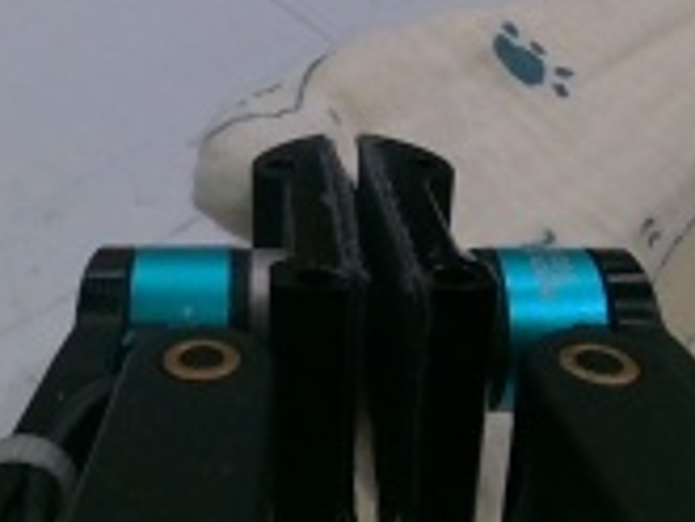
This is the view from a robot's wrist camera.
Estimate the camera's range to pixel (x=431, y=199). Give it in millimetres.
92 millimetres
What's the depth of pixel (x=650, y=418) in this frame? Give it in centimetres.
7 centimetres
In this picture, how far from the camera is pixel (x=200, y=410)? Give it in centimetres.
7 centimetres
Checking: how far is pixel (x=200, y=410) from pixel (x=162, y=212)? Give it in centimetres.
14 centimetres
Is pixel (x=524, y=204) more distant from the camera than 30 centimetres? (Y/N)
N
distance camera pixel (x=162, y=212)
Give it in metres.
0.20 metres
